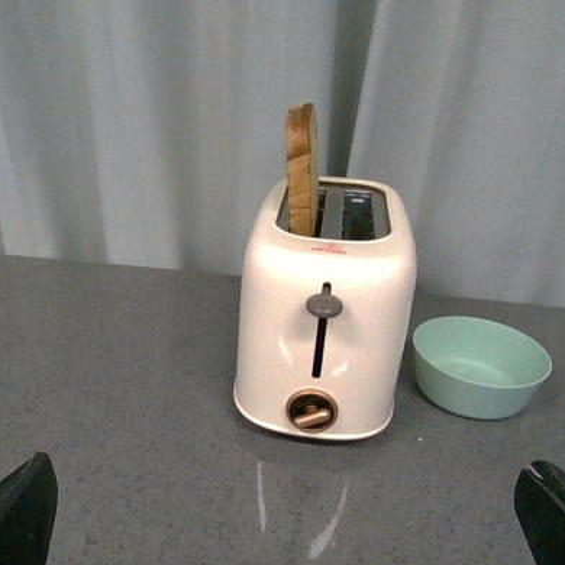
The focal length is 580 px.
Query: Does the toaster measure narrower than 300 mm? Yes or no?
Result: Yes.
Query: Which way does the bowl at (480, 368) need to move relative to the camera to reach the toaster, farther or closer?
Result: Closer.
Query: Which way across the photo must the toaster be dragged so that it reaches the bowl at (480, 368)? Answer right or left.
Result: Right.
